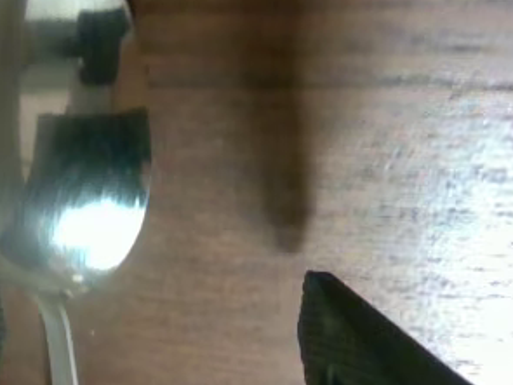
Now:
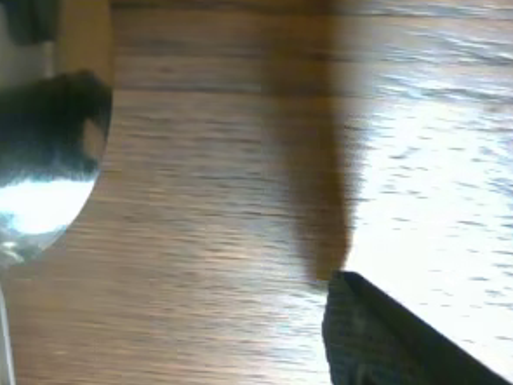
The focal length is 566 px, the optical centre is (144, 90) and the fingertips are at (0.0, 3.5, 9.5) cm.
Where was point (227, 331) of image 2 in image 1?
[230, 313]
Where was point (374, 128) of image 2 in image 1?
[348, 117]
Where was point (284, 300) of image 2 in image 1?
[277, 284]
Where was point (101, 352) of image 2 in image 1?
[129, 334]
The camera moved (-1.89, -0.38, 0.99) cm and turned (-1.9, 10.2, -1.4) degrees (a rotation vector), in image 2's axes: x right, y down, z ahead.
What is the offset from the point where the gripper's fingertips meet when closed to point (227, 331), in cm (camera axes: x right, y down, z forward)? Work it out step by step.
In image 1: (230, 313)
Lens distortion: small
With the camera's turn undone = (230, 313) rotated by (1.9, -10.2, 1.4) degrees = (123, 290)
Shift in x = 123 − 227 = -104 px
Pixels from centre = 123 − 144 = -21 px
Depth = (focal length × move right − pixels from centre × move ahead) ÷ shift = (566 × (-1.89) − (-21) × 0.99) ÷ (-104) = (-1069.74 − (-20.79)) ÷ (-104) = -1048.95 ÷ (-104) = 10.1 cm
Right of the camera = (x − centre x) × depth ÷ focal length = (227 − 144) × 10.1 ÷ 566 = 1.5 cm
Down from the camera = (y − centre y) × depth ÷ focal length = (331 − 90) × 10.1 ÷ 566 = 4.3 cm
Offset = (right, down, depth) − fingertips = (1.5, 4.3, 10.1) − (0.0, 3.5, 9.5) = (1.5, 0.8, 0.6) cm
Between the fingers? maybe
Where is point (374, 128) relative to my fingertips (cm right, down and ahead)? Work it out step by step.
In image 1: (348, 117)
Lens distortion: small
With the camera's turn undone = (348, 117) rotated by (1.9, -10.2, 1.4) degrees = (239, 101)
Shift in x = 239 − 374 = -135 px
Pixels from centre = 239 − 144 = 95 px
Depth = (focal length × move right − pixels from centre × move ahead) ÷ shift = (566 × (-1.89) − 95 × 0.99) ÷ (-135) = (-1069.74 − 94.05) ÷ (-135) = -1163.79 ÷ (-135) = 8.6 cm
Right of the camera = (x − centre x) × depth ÷ focal length = (374 − 144) × 8.6 ÷ 566 = 3.5 cm
Down from the camera = (y − centre y) × depth ÷ focal length = (128 − 90) × 8.6 ÷ 566 = 0.6 cm
Offset = (right, down, depth) − fingertips = (3.5, 0.6, 8.6) − (0.0, 3.5, 9.5) = (3.5, -2.9, -0.9) cm
Between the fingers? no
